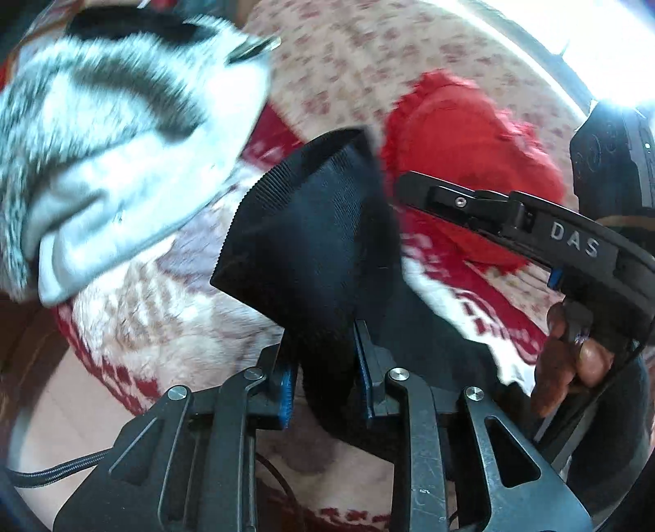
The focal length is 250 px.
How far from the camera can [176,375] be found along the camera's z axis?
0.16 metres

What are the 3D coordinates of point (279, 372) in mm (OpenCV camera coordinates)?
(-16, 37, 83)

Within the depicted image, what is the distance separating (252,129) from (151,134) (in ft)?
0.52

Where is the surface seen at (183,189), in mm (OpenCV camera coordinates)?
(-151, -85, 232)

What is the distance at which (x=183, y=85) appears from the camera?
0.18 meters

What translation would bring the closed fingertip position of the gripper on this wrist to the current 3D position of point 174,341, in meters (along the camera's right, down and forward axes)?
(-0.119, 0.024, 0.039)

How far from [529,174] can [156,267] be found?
560 mm

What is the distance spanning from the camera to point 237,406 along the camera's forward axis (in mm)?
63

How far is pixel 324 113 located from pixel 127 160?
429mm

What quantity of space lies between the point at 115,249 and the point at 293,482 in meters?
0.26

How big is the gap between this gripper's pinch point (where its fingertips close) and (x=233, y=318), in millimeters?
95

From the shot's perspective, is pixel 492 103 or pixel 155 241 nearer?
pixel 155 241

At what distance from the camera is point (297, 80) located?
461mm

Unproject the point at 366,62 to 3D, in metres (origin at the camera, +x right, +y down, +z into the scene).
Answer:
(0.099, -0.484, 0.442)

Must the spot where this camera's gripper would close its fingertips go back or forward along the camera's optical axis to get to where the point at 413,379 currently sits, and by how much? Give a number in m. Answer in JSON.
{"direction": "back", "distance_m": 0.055}

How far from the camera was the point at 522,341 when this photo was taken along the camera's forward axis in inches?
12.69

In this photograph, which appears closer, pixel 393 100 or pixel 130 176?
pixel 130 176

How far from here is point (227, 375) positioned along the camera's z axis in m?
0.17

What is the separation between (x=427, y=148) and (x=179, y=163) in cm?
37.8

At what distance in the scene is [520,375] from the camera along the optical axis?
10.62 inches

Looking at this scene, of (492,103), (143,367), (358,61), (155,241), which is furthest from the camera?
(358,61)

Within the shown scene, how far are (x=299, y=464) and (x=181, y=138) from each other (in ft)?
1.15

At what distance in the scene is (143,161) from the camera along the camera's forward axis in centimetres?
18.6

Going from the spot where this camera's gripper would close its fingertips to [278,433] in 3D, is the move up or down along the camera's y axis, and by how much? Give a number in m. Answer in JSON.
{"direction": "down", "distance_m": 0.093}

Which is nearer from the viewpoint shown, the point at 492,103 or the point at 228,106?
the point at 228,106

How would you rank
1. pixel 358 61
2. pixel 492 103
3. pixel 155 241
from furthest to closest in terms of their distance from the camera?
pixel 358 61 > pixel 492 103 > pixel 155 241

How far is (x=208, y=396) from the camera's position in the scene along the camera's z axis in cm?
7.1
